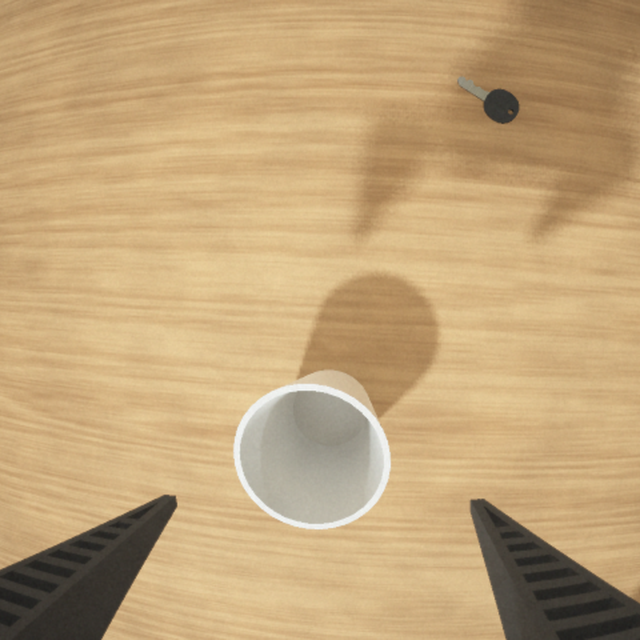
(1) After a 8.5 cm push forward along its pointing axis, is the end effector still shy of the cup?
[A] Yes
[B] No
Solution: A
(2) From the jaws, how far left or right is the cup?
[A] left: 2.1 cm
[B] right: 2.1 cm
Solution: A
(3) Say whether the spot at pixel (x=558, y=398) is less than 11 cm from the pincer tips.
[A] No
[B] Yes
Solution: A
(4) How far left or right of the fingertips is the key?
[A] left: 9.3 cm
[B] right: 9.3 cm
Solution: B
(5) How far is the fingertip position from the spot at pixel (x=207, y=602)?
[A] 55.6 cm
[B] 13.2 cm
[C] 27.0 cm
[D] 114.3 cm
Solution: C
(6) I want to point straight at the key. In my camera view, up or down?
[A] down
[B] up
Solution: B
